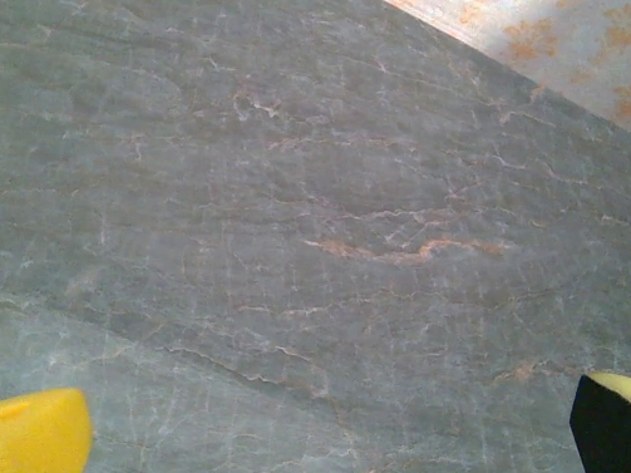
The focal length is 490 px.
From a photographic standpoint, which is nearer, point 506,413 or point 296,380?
point 296,380

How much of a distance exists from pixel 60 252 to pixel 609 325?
1.380ft

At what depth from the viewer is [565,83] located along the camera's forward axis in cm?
53.9

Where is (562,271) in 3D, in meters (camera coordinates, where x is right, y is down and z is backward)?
(0.214, 0.030, -0.423)

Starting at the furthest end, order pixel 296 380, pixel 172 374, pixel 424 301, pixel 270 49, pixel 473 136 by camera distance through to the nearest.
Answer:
pixel 473 136, pixel 270 49, pixel 424 301, pixel 296 380, pixel 172 374

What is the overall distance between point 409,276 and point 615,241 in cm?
23.8

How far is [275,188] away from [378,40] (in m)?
0.220

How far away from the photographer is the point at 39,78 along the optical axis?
34.0 cm

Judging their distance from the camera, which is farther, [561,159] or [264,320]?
[561,159]

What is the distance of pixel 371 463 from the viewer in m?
0.297

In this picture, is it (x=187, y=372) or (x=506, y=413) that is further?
(x=506, y=413)

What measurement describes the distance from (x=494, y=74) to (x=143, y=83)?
365 mm

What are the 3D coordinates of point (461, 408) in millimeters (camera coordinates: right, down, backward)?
(98, 115, -333)

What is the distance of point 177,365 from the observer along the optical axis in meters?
0.286

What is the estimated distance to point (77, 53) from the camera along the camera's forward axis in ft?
1.178

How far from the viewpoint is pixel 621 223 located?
1.577 feet

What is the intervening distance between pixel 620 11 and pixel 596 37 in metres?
0.030

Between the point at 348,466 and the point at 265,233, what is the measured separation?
0.155m

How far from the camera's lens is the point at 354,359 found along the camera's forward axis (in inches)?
12.73

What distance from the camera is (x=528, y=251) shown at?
1.378 ft

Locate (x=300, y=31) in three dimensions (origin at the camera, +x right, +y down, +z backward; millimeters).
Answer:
(-14, -190, -450)

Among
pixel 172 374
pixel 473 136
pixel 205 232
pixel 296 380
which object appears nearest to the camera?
pixel 172 374

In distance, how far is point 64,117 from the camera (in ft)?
1.092
